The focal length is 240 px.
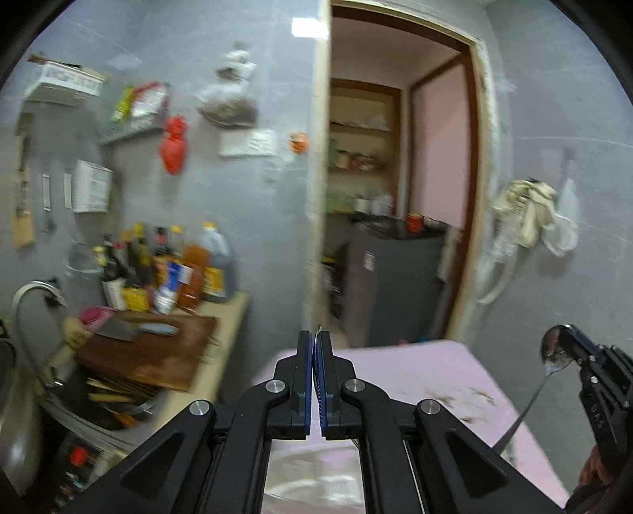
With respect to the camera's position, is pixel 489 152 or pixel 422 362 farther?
pixel 489 152

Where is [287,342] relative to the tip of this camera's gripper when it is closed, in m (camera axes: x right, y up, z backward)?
(-0.099, -0.231, -0.807)

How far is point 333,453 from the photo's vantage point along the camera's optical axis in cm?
22.3

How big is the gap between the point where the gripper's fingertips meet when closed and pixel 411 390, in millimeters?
428

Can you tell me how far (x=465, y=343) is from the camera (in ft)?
3.33

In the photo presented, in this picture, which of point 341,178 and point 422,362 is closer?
point 422,362

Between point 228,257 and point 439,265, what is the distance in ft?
3.77

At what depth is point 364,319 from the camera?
56.65 inches

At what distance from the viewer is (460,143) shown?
42.37 inches

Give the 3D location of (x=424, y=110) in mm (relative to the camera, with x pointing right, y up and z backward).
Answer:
(843, 1250, -1392)

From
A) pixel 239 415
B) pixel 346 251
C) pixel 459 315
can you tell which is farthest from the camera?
pixel 346 251

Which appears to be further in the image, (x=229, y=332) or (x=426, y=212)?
(x=426, y=212)

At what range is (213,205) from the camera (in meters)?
0.72

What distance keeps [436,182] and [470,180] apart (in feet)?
2.03

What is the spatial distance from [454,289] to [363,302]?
0.56 metres

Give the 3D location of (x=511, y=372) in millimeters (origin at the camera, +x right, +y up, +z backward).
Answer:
(844, -412, -715)

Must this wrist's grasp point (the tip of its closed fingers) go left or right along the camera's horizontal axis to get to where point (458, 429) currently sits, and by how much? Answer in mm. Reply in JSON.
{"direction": "right", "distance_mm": 44}

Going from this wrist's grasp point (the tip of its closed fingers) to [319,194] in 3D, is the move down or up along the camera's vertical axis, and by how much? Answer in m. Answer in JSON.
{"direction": "up", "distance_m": 0.294}

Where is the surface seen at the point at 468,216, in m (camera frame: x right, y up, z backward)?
(0.694, 0.266, -0.908)

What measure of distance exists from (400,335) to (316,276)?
87.2 centimetres

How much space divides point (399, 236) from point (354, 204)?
0.83 m

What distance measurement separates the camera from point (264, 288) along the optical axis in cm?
84.4

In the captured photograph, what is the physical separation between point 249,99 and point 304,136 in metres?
0.21

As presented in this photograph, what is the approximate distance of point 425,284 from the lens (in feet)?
4.32

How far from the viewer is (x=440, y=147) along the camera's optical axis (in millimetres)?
1301

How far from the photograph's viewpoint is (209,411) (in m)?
0.06

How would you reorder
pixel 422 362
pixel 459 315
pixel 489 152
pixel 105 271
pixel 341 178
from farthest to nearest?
pixel 341 178 > pixel 459 315 > pixel 489 152 > pixel 105 271 > pixel 422 362
